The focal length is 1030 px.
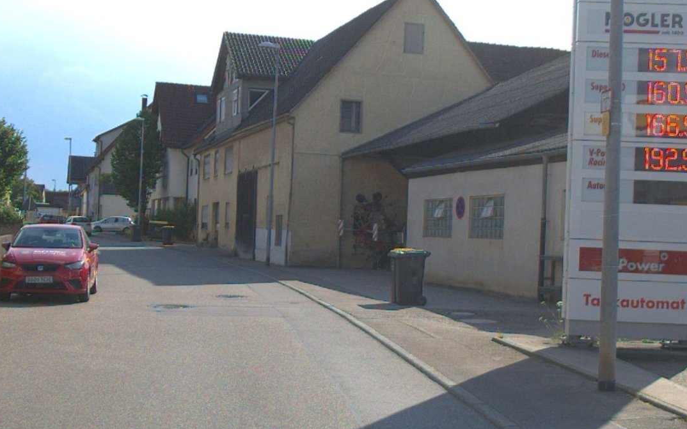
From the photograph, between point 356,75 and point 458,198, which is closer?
point 458,198

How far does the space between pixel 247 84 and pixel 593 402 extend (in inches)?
1668

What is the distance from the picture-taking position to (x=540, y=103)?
2945 cm

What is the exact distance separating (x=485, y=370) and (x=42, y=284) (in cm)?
1104

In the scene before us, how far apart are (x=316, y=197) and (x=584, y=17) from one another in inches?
1080

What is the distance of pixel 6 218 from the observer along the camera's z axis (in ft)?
161

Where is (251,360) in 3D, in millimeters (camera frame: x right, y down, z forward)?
(-1049, 1580, 11699)

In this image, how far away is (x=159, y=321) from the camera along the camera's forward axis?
1636 centimetres

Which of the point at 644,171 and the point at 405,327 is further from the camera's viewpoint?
the point at 405,327

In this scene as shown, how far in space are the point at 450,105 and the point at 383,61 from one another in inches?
129

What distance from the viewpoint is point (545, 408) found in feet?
28.2

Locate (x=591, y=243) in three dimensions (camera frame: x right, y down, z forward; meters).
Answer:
(3.18, 0.36, 13.45)

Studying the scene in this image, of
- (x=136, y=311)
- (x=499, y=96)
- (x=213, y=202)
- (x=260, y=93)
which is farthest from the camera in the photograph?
(x=213, y=202)

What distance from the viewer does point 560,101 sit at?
3303 cm

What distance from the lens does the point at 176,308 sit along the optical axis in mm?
19496

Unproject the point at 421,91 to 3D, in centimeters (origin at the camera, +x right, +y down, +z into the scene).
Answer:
(312, -471, 4195)

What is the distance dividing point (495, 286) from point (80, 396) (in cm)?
1748

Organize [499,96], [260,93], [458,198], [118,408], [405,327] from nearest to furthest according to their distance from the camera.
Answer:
[118,408] → [405,327] → [458,198] → [499,96] → [260,93]

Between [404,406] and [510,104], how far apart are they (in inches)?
908

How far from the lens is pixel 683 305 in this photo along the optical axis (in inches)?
530

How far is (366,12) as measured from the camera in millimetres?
47127

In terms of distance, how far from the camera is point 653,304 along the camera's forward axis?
1345cm
